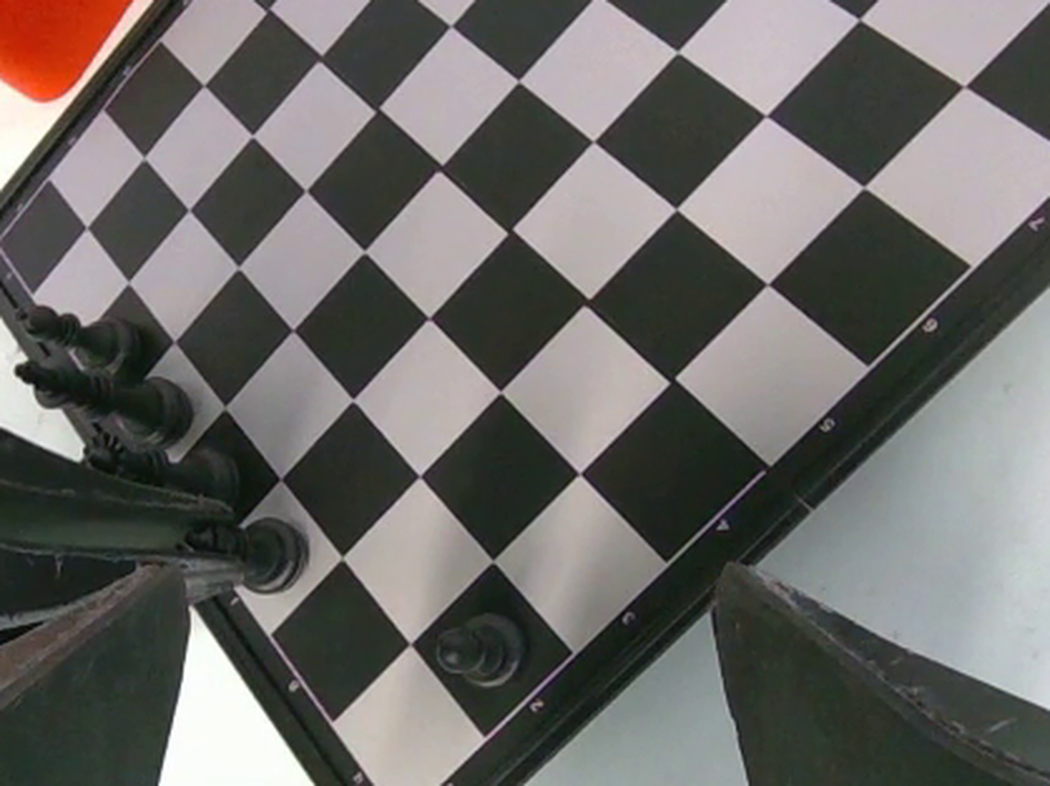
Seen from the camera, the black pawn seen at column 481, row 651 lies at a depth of 26.2 cm.
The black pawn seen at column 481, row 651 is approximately 2.5 cm in width.
